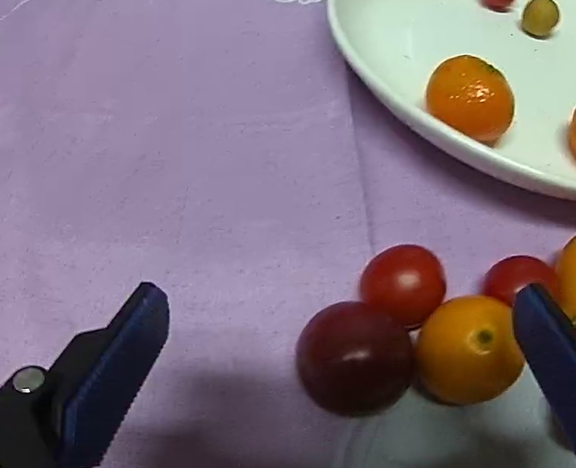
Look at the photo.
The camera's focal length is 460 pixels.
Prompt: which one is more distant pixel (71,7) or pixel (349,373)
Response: pixel (71,7)

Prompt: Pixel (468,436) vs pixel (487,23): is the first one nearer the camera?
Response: yes

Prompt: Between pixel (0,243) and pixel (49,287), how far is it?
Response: 4.0 centimeters

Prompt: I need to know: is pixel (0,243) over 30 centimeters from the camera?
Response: no

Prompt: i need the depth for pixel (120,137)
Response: 22.0 centimeters

